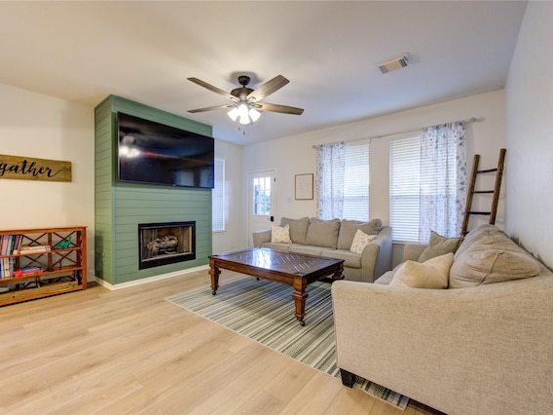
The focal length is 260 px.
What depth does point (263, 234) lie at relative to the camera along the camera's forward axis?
4.86 m

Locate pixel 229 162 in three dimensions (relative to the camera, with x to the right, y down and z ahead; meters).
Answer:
(-1.12, -1.06, 6.00)

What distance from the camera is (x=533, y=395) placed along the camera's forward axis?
1.21 meters

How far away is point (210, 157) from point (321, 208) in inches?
90.6

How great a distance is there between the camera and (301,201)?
5.30 m

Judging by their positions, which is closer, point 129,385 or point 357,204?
point 129,385

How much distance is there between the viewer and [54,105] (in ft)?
11.3

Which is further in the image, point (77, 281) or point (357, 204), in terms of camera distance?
point (357, 204)

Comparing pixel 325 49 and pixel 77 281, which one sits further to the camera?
pixel 77 281

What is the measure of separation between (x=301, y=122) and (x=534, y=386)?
13.6ft

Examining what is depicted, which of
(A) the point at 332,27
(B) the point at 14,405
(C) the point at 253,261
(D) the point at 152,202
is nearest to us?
(B) the point at 14,405

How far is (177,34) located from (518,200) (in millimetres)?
3417

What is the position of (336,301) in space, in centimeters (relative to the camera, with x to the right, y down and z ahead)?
(38, 61, 168)

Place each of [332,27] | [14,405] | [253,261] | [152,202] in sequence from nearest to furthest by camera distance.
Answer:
[14,405]
[332,27]
[253,261]
[152,202]

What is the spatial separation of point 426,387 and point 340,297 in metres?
0.61

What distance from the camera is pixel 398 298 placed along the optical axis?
58.1 inches

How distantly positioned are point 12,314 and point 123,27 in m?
3.15

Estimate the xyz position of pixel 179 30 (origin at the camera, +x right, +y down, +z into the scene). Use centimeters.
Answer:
(-83, -151, 216)

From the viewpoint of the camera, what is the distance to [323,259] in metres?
3.22

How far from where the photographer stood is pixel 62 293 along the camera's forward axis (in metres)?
3.27

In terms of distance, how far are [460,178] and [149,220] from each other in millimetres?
4544

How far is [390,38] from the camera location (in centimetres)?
234

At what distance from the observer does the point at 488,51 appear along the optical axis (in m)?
2.57
